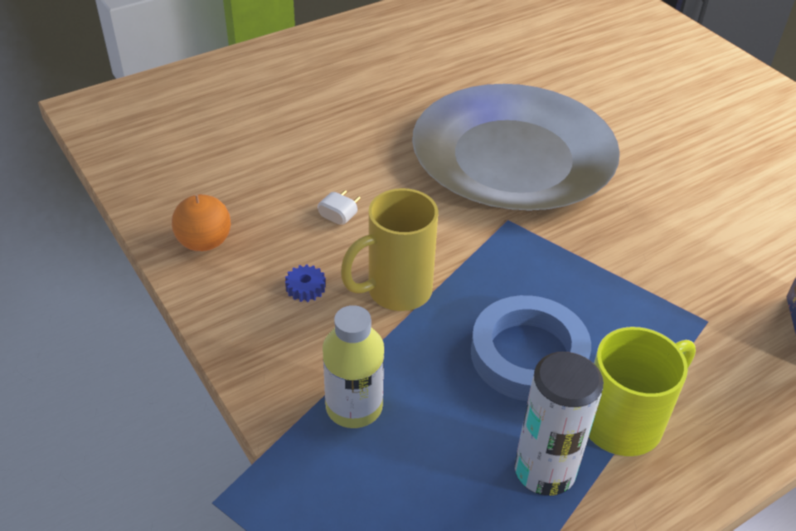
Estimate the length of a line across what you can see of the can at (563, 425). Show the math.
Real size ≈ 5.1 cm
Edges: (525, 414), (588, 433)
Apparent size = √((588 - 525)² + (433 - 414)²) = 66 px
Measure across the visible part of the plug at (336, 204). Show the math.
Real size ≈ 3.8 cm
Edges: (324, 198), (355, 213)
Apparent size = √((355 - 324)² + (213 - 198)²) = 34 px
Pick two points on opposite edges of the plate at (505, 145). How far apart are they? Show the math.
Real size ≈ 24.5 cm
Edges: (413, 136), (619, 157)
Apparent size = √((619 - 413)² + (157 - 136)²) = 207 px
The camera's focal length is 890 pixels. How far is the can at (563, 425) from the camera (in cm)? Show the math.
Depth = focal length · real size / apparent size = 890 · 5.1 / 66 = 68.8 cm
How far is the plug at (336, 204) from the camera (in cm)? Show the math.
Depth = focal length · real size / apparent size = 890 · 3.8 / 34 = 99.5 cm
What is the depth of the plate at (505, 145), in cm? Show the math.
Depth = focal length · real size / apparent size = 890 · 24.5 / 207 = 105.3 cm
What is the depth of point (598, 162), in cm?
106.2
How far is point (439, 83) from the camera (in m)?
1.198
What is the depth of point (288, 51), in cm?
124.4
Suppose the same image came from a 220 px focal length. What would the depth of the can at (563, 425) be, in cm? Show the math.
Depth = focal length · real size / apparent size = 220 · 5.1 / 66 = 17.0 cm
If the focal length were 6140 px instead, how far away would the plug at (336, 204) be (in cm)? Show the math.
Depth = focal length · real size / apparent size = 6140 · 3.8 / 34 = 686.2 cm
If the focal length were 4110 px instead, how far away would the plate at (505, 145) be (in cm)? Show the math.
Depth = focal length · real size / apparent size = 4110 · 24.5 / 207 = 486.4 cm
